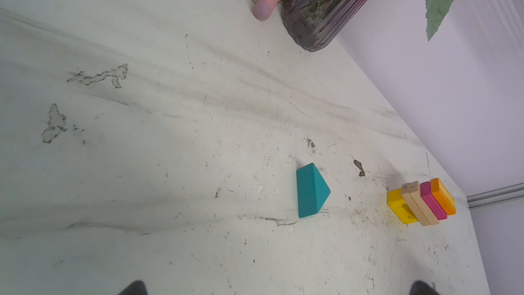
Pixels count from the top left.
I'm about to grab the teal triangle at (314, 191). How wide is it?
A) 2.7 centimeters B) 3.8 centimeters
B)
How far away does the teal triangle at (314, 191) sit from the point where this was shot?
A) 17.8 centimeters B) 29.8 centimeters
B)
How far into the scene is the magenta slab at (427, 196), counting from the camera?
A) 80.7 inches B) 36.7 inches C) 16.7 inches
C)
